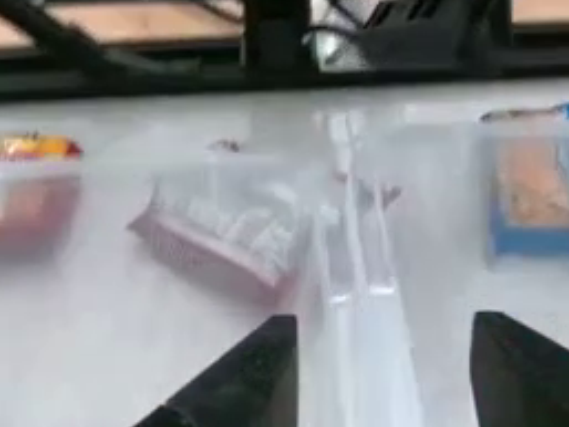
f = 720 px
Input: Find the depth of pixel column 441, row 34. [centimeters] Digits only.
Output: 35.5
Input: Find the depth of pixel column 375, row 47. [centimeters] Digits only.
Output: 38.0
Input: Find the depth of pixel column 499, row 206. [centimeters] Digits only.
Output: 44.2
Input: Find the depth of pixel column 528, row 74. [centimeters] Digits only.
Output: 58.2
Input: Find the depth of pixel column 419, row 158. [centimeters] Digits only.
Output: 51.4
